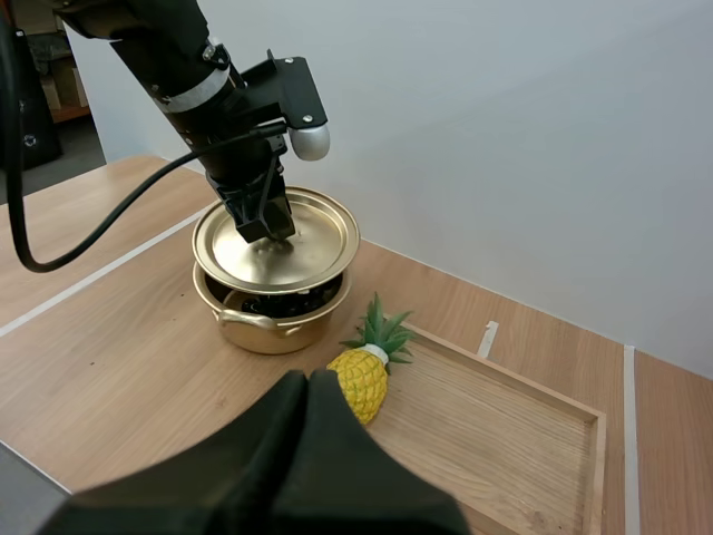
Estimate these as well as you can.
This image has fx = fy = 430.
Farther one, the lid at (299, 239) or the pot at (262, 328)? It's the lid.
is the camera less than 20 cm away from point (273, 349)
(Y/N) N.
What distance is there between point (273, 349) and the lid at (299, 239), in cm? Around 11.8 cm, point to point.
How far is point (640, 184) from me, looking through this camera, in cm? It's about 44.2 cm away.
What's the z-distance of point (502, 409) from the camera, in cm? About 43.7 cm.
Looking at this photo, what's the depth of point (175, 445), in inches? 14.6 in from the camera.
